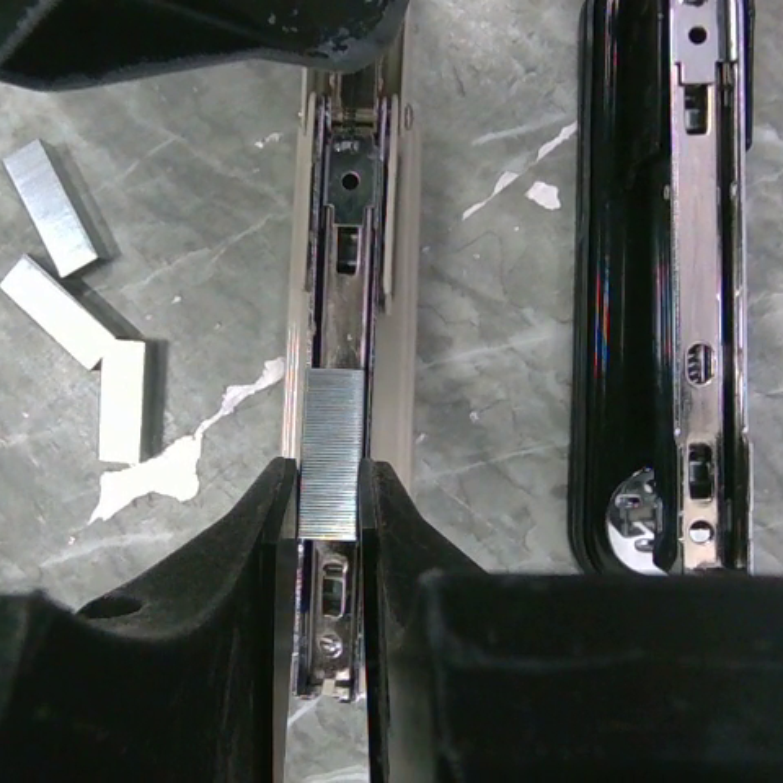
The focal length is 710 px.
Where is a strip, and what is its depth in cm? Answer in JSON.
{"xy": [30, 286], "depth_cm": 19.0}
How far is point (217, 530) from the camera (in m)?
0.10
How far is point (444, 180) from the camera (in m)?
0.18
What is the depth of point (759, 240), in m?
0.18
